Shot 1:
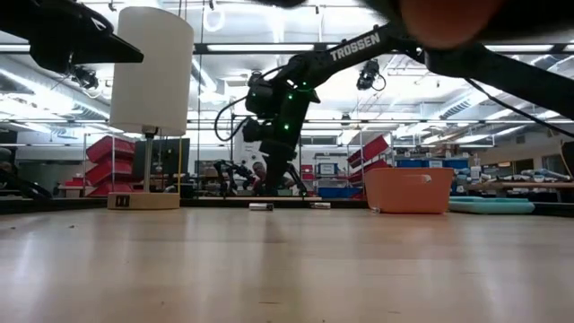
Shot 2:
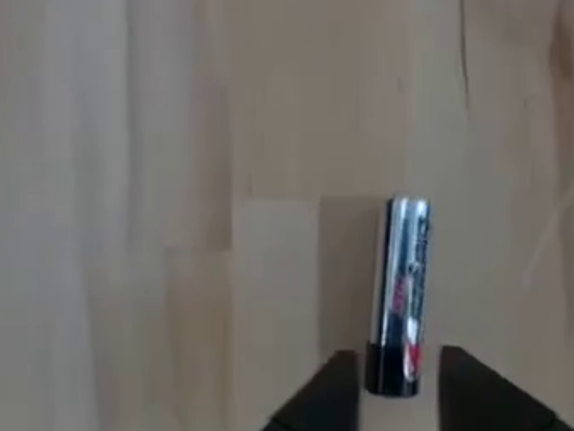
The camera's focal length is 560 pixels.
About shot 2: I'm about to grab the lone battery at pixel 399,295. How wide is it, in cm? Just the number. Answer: 1.1
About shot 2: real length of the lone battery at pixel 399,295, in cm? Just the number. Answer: 4.9
